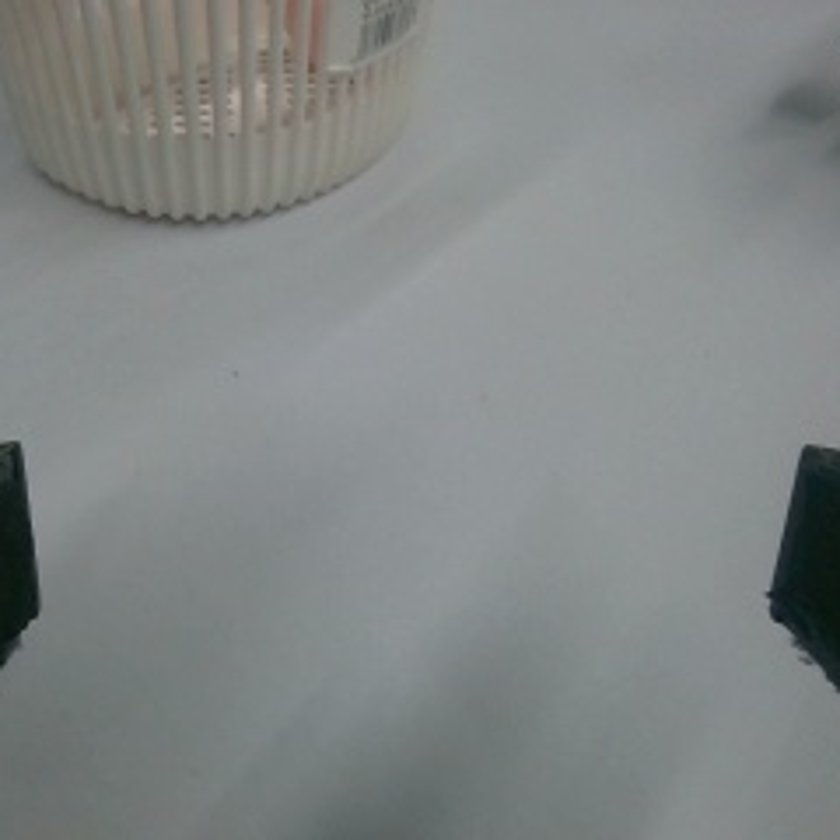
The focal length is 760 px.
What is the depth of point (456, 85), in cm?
31.9
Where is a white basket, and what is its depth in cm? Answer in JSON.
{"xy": [204, 110], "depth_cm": 21.1}
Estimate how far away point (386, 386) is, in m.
0.205
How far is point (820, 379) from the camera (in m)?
0.220
